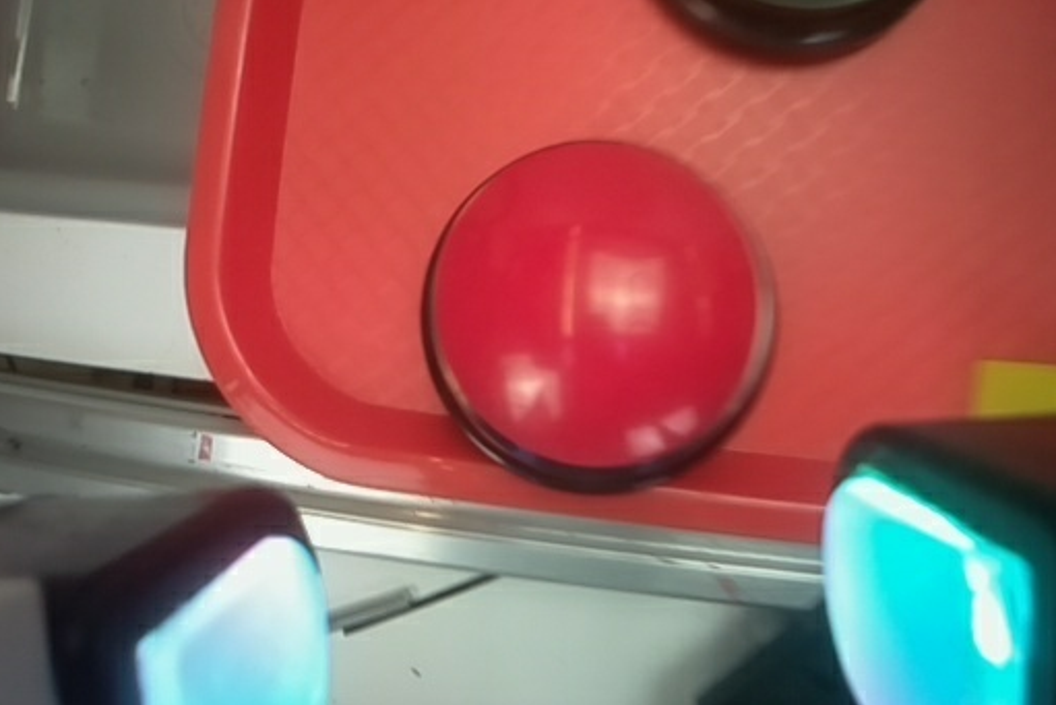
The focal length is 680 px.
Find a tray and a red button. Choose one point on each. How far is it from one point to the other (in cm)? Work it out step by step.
Tray: pixel (370, 92), depth ≈ 18.2 cm
Red button: pixel (596, 309), depth ≈ 14.1 cm
Difference across the image ≈ 8.3 cm
Depth difference = 18.2 - 14.1 = 4.1 cm
Straight-line distance = √(difference across the image² + depth difference²) = √(8.3² + 4.1²) = 9.3 cm
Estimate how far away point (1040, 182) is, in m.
0.177
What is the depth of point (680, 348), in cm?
14.2
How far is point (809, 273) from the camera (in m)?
0.179
